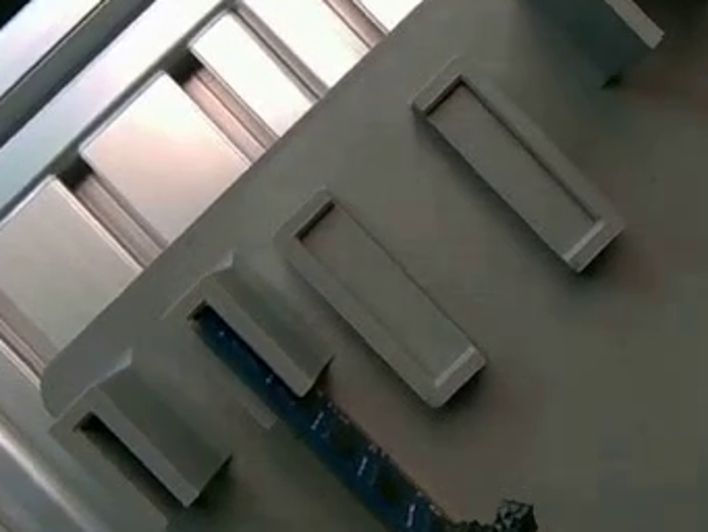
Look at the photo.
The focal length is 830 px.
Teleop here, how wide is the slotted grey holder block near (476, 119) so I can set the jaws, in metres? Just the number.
0.018
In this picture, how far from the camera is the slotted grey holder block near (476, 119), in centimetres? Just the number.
20.0
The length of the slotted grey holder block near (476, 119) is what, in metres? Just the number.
0.057
